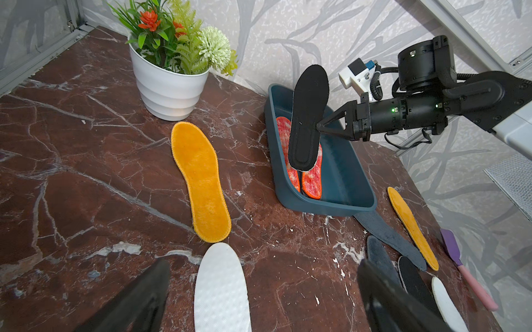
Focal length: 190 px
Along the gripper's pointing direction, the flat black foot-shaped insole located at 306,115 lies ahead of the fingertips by 32.0 cm.
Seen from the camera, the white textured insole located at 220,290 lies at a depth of 25.5 cm.
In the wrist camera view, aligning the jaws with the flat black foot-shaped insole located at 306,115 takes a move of 8.5 cm to the right and 0.1 cm up.
